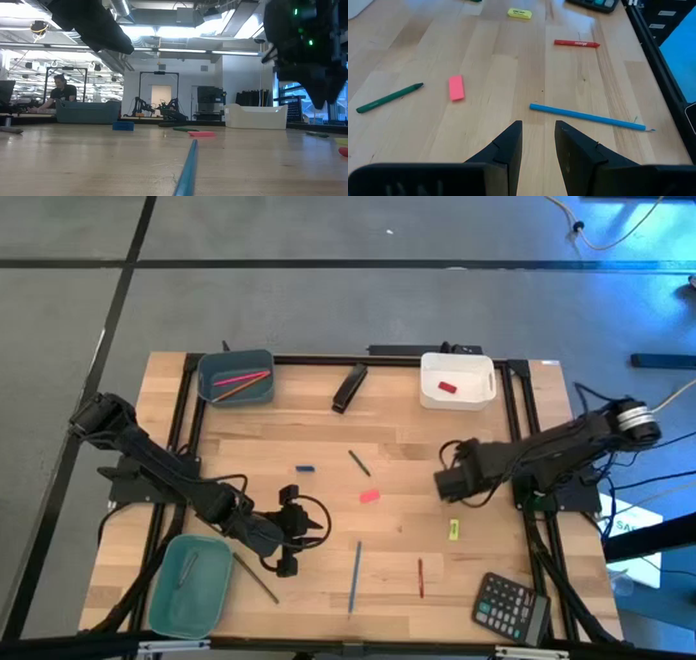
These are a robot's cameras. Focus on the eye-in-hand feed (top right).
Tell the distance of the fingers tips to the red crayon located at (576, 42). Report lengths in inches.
10.6 in.
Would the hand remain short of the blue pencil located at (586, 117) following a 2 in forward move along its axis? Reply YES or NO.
YES.
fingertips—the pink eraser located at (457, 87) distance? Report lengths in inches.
7.7 in.
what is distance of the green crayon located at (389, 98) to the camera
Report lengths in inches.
10.0 in.
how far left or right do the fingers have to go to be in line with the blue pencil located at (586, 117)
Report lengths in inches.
Right: 3.1 in.
